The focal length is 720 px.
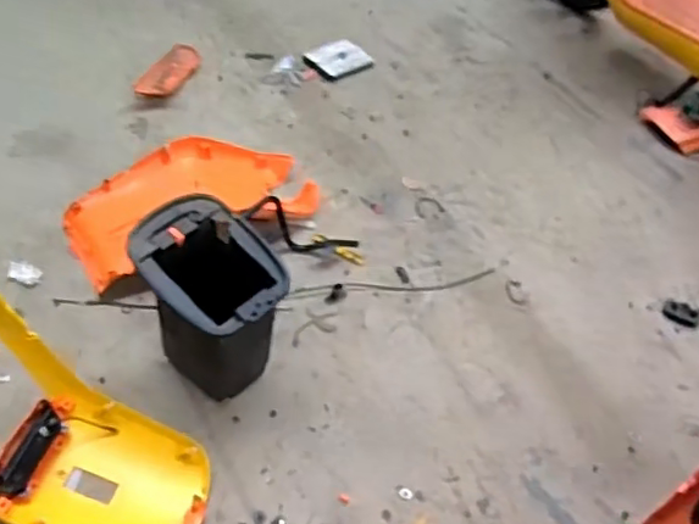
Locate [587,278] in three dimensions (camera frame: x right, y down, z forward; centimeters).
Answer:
(56.4, 4.4, 190.6)

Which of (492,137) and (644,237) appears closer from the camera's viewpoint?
(644,237)

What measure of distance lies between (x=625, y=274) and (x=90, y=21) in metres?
1.75

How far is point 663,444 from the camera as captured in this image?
165.6 centimetres

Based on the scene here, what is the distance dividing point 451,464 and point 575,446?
0.28 metres

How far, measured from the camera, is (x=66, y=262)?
166.0cm

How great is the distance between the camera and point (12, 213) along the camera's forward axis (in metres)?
1.69

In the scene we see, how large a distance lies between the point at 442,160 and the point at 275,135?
476mm

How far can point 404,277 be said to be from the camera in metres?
1.80

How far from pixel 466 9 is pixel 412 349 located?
1492 mm

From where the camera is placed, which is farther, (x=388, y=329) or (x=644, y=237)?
(x=644, y=237)

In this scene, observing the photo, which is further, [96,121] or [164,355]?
[96,121]

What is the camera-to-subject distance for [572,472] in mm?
1558

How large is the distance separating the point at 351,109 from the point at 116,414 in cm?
123.8

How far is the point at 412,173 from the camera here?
2.04m

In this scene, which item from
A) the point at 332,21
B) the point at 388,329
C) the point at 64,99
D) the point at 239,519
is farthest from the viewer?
the point at 332,21

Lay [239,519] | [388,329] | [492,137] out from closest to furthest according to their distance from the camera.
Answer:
[239,519] < [388,329] < [492,137]

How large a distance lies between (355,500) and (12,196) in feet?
3.66

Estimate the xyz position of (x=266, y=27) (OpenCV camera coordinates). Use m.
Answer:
(-0.285, -0.783, 2.421)

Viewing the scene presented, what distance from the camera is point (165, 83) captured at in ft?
7.00

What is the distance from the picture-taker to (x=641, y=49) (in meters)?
2.65

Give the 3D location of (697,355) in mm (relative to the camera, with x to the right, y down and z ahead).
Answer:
(769, 216, 1811)

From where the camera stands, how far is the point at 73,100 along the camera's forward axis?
1938 mm
